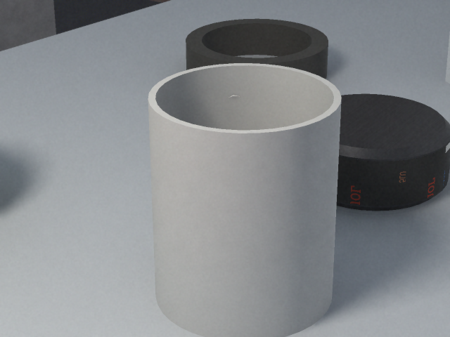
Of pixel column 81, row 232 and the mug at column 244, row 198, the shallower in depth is the mug at column 244, row 198.
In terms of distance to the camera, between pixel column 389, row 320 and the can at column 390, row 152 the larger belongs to the can at column 390, row 152.
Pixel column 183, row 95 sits 17.8 inches from the camera.
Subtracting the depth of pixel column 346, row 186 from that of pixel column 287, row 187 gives -4.9 inches.
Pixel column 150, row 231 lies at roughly 20.3 inches from the camera.
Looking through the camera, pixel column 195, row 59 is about 27.3 inches away.
